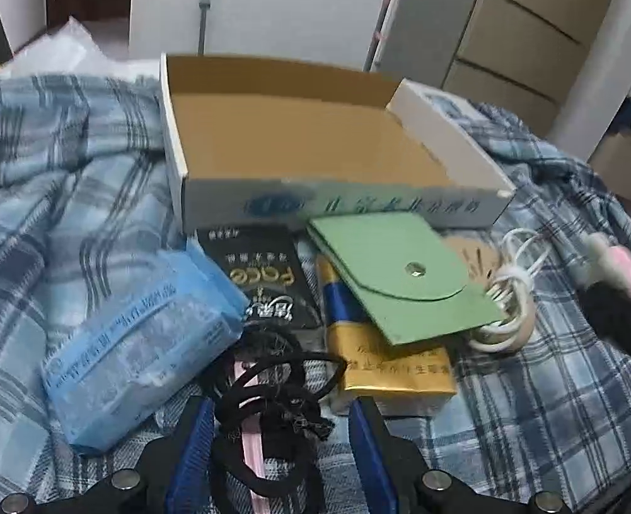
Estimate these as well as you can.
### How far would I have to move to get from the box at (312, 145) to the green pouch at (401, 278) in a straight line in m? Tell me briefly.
Best guess: 0.159 metres.

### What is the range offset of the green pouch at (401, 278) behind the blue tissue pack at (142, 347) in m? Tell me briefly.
Around 0.063 metres, I think.

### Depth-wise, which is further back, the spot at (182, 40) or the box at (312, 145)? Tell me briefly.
That's the spot at (182, 40).

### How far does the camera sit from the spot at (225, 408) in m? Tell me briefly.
Its depth is about 0.124 metres.

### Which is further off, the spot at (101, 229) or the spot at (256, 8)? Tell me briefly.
Looks like the spot at (256, 8).

